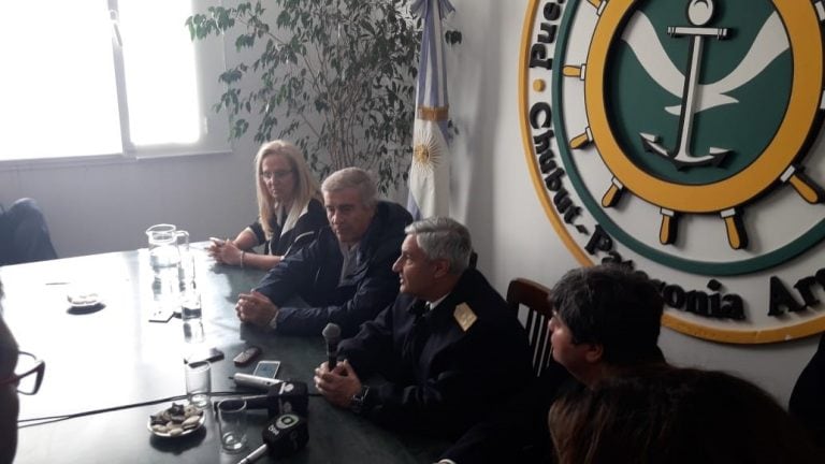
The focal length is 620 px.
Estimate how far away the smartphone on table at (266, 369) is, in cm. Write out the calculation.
Opposite edges: (253, 369), (279, 369)
Physical size across the view ≈ 7.3 cm
Size in the image = 279 − 253 = 26 px
Depth = focal length × physical size / size in the image = 620 × 7.3 / 26 = 174.1 cm
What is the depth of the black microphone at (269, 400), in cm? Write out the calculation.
Opposite edges: (218, 403), (308, 400)
Physical size across the view ≈ 22.4 cm
Size in the image = √((308 − 218)² + (403 − 400)²) = 90 px
Depth = focal length × physical size / size in the image = 620 × 22.4 / 90 = 154.3 cm
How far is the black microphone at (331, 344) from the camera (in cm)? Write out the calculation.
Opposite edges: (328, 323), (335, 367)
Physical size across the view ≈ 12.0 cm
Size in the image = √((335 − 328)² + (367 − 323)²) = 45 px
Depth = focal length × physical size / size in the image = 620 × 12.0 / 45 = 165.3 cm
